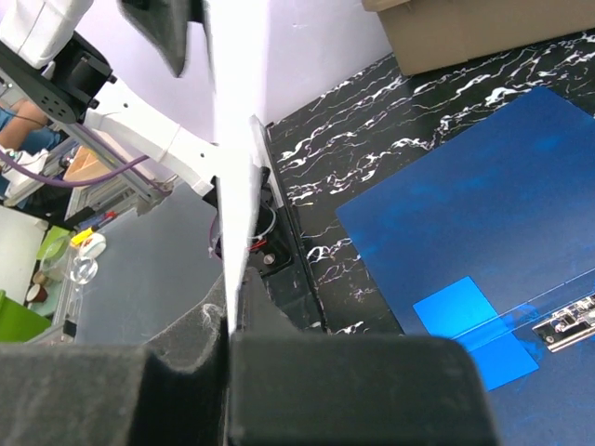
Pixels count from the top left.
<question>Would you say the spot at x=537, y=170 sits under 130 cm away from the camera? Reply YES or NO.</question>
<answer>YES</answer>
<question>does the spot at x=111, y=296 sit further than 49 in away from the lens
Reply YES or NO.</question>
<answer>NO</answer>
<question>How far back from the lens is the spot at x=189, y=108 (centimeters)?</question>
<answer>That's 86.0 cm.</answer>
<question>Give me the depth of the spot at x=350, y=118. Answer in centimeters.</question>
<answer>It's roughly 75.6 cm from the lens.</answer>
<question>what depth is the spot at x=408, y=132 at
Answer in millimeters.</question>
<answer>665 mm, roughly.</answer>
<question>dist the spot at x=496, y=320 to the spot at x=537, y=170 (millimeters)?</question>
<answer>About 203 mm.</answer>
